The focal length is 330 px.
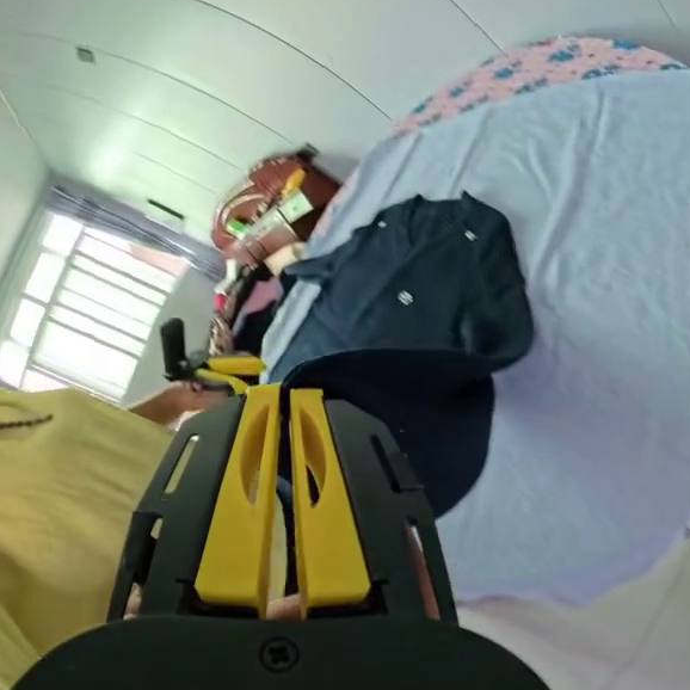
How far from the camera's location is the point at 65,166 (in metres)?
2.85

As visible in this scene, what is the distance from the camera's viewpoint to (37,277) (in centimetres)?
343.6

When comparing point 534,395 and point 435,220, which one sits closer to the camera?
point 534,395

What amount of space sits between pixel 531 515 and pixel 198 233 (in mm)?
4548

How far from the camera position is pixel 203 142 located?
201.1cm

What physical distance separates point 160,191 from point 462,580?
13.012ft

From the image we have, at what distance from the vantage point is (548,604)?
0.778 ft

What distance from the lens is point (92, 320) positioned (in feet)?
12.83

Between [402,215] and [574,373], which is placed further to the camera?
[402,215]

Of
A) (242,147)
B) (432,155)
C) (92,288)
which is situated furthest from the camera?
(92,288)

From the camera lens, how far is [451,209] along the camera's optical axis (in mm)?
672

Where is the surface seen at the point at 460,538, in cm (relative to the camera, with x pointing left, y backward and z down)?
(-15.1, -35.2, 22.8)

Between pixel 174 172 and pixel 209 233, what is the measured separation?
1274 millimetres

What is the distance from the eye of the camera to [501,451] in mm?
374

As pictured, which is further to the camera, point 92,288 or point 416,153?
point 92,288

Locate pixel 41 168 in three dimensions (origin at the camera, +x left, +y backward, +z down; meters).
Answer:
(3.600, -2.738, -2.456)

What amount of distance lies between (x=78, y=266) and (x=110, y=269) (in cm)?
50.8

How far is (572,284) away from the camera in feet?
1.29

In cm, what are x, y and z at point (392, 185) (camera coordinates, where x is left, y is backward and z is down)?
(-15.5, -97.6, -48.8)

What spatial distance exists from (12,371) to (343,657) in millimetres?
5803

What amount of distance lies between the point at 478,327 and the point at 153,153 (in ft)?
9.94

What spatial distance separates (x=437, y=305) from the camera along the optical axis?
1.854 feet

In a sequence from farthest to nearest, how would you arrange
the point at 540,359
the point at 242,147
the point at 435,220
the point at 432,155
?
the point at 242,147 → the point at 432,155 → the point at 435,220 → the point at 540,359
